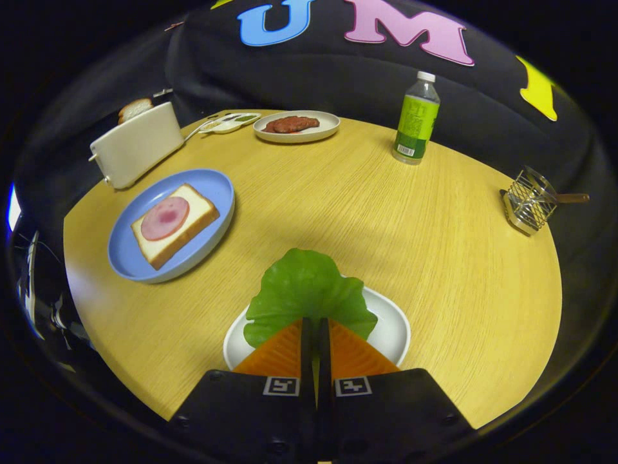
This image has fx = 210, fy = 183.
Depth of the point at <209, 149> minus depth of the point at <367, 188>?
12.5 cm
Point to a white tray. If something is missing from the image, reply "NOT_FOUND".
<394, 329>
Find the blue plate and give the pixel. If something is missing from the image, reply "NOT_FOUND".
<210, 183>
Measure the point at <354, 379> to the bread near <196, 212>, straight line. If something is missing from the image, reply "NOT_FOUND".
25.5 cm
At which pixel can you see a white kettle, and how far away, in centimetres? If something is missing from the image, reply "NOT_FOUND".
NOT_FOUND
